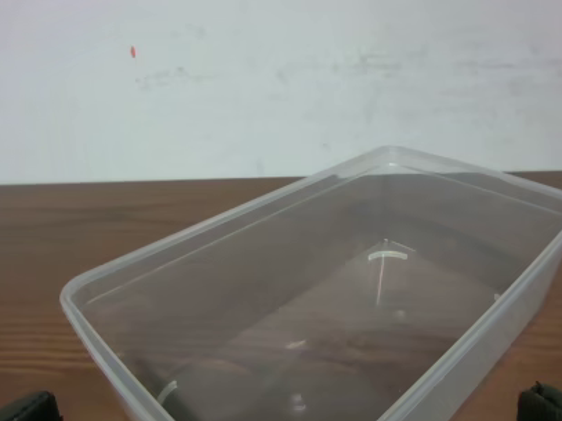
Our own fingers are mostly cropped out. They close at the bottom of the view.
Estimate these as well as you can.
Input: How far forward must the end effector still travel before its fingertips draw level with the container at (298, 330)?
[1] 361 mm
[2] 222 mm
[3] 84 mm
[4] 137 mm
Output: [2] 222 mm
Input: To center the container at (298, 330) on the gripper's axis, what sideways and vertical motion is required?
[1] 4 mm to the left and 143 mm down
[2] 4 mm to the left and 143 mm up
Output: [1] 4 mm to the left and 143 mm down
